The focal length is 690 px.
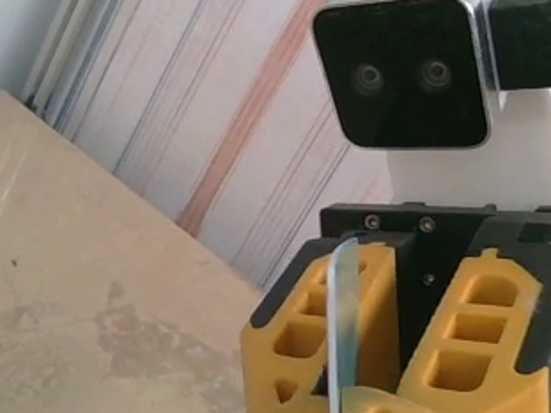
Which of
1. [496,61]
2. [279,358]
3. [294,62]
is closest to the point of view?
[279,358]

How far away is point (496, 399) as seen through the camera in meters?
0.113

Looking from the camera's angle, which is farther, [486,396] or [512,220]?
[512,220]

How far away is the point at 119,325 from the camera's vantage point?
0.589 m

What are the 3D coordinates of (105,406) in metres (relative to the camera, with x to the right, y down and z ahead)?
(-0.120, 0.141, 0.507)

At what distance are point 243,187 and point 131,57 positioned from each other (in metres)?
0.213

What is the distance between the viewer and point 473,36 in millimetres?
157

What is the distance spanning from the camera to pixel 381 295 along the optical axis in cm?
15.5

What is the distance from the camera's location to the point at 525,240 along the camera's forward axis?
15.6 cm

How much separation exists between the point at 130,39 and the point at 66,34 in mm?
84

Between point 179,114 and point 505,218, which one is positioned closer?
point 505,218

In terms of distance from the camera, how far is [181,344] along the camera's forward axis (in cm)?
60.9

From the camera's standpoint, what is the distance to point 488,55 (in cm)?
16.2

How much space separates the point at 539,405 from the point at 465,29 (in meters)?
0.086

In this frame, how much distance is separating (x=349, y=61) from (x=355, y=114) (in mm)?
16

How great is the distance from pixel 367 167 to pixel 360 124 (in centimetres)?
57.8

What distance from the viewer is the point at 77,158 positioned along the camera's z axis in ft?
2.609

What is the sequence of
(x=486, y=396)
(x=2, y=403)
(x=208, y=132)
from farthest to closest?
(x=208, y=132) → (x=2, y=403) → (x=486, y=396)

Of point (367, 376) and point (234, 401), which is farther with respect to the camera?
point (234, 401)

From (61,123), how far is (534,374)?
866mm

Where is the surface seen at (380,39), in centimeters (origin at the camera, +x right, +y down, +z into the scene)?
(2.6, -4.1, 16.9)

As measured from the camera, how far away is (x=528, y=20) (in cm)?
15.4

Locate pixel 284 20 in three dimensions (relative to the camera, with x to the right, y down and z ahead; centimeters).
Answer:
(1.1, -21.0, 77.1)
